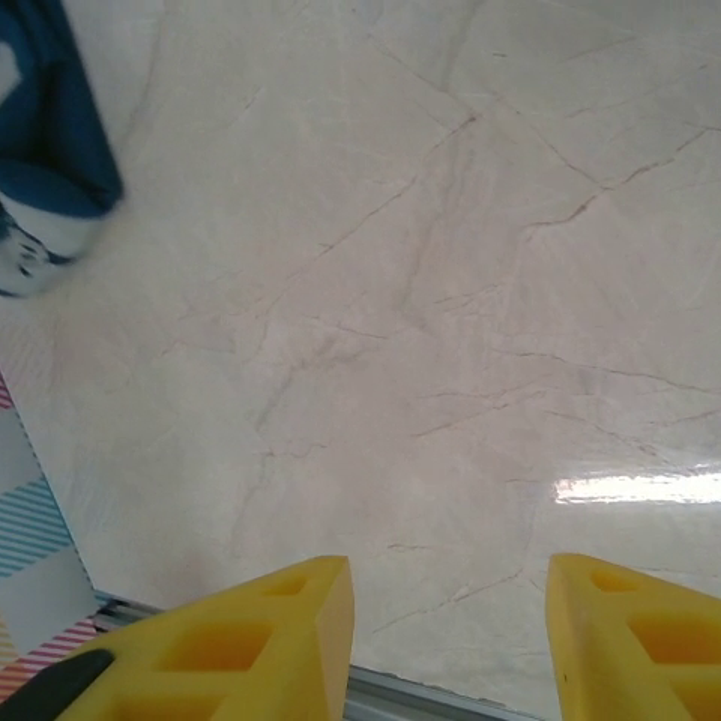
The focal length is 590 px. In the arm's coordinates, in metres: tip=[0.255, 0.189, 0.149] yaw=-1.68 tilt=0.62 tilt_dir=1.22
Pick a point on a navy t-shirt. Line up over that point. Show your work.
Navy t-shirt: at (48, 137)
Going straight down, the gripper lands at: (677, 356)
Error right in the picture ≈ -0.368 m
Error up in the picture ≈ 0.085 m
Picture right, in the arm's axes = (cos(yaw), sin(yaw)) = (cos(-1.68), sin(-1.68)) = (-0.109, -0.994)
Picture up, in the arm's axes = (-sin(yaw), cos(yaw)) = (0.994, -0.109)
Move = error right × picture right + error up × picture up = -0.368 × (-0.109, -0.994) + 0.085 × (0.994, -0.109) = (0.125, 0.357) m
New position = tip + move = (0.255, 0.189) + (0.125, 0.357) = (0.380, 0.546) m
Distance to move = √(0.125² + 0.357²) = 0.378 m
Lined up before the move (within 0.02 m)? 0.378 ≥ 0.02, so no
